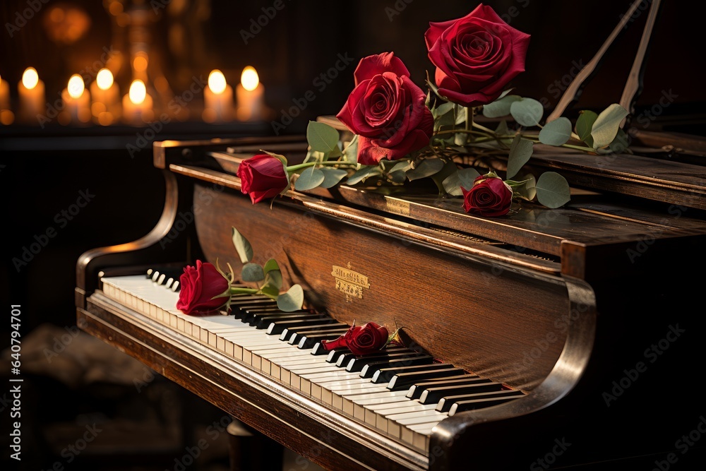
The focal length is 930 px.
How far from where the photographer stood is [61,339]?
15.9 feet

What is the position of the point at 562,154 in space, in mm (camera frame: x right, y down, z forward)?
(488, -188, 2178)

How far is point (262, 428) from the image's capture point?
2.07 meters

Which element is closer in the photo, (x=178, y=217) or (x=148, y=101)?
(x=178, y=217)

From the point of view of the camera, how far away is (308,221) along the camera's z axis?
94.2 inches

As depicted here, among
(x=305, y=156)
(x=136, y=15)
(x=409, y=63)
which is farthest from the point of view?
(x=136, y=15)

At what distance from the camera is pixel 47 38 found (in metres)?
5.72

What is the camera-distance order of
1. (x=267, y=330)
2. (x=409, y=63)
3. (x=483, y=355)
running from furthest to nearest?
(x=409, y=63) > (x=267, y=330) > (x=483, y=355)

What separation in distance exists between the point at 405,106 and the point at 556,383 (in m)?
0.71

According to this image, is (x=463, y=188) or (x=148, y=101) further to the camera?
(x=148, y=101)

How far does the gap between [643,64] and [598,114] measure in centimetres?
18

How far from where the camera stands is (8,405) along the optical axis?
13.9 feet

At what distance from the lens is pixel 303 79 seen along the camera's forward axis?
573 cm

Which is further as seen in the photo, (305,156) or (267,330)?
(305,156)

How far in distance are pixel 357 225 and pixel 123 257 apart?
1076mm

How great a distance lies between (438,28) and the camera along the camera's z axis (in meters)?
2.01

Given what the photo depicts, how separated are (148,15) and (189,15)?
266 mm

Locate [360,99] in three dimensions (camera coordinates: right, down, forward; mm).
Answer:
(16, -293, 2018)

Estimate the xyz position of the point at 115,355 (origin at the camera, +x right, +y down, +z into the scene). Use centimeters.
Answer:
(-123, 62, 484)

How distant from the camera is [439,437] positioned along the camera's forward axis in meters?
1.47

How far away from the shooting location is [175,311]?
2477mm

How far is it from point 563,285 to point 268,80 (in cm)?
450

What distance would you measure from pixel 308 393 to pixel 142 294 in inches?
38.2
